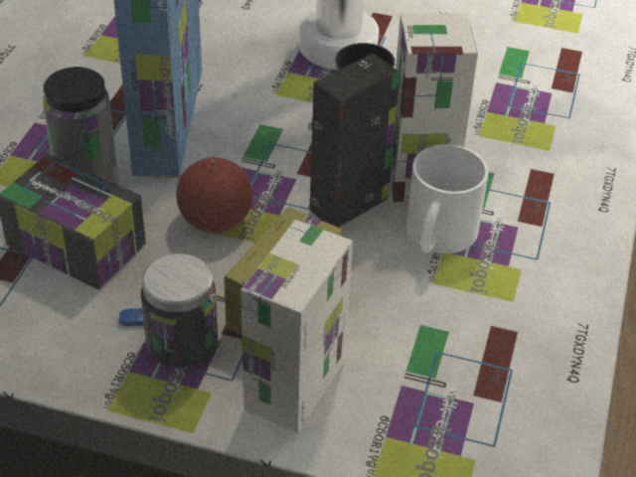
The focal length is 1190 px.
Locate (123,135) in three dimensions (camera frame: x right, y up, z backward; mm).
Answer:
(-231, 123, -1416)

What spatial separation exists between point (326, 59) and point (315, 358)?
548 millimetres

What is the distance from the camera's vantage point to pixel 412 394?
114.8cm

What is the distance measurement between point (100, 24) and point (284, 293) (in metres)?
0.711

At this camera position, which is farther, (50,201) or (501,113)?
(501,113)

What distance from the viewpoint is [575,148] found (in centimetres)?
142.2

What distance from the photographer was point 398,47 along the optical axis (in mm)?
1270

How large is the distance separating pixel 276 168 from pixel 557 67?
0.417m

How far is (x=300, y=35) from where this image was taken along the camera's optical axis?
1.528m

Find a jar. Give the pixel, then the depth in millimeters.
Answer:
(179, 310), 1104 millimeters

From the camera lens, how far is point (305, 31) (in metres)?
1.521

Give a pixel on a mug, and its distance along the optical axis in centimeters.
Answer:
[441, 210], 124.4 centimeters

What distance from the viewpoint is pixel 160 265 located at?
112.9 centimetres

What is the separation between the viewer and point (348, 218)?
4.310 ft

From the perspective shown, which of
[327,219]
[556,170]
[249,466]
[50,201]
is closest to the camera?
[249,466]

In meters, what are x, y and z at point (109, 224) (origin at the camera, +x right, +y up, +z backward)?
(-0.211, 0.015, -1.203)

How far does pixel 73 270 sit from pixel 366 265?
308 millimetres

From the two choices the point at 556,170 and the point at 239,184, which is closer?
the point at 239,184

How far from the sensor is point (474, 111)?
146.8 centimetres
